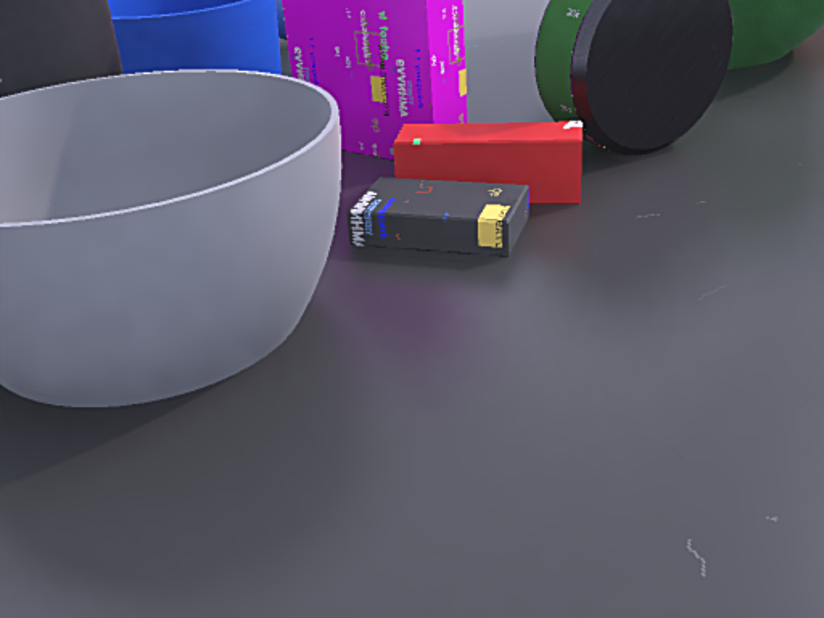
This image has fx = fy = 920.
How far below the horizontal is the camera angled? 29°.
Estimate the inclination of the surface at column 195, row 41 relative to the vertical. 2°.
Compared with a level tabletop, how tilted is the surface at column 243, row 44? 88°.
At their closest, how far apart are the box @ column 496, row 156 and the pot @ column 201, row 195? 51 millimetres.
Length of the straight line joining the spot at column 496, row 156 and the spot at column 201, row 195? 162 millimetres.
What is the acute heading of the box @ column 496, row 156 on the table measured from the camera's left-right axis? 9°.
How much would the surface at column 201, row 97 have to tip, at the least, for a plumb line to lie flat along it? 4°.
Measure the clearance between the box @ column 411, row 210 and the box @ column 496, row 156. 5 millimetres.
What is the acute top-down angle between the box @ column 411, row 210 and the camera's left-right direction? 18°.
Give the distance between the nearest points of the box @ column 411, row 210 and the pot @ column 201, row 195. 19 millimetres.
